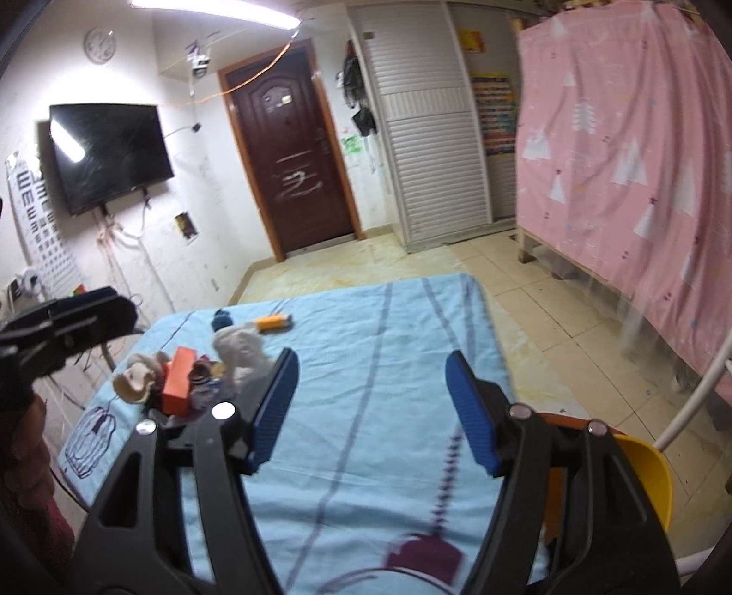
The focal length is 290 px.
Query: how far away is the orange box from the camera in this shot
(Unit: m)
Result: 0.221 m
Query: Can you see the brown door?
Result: yes
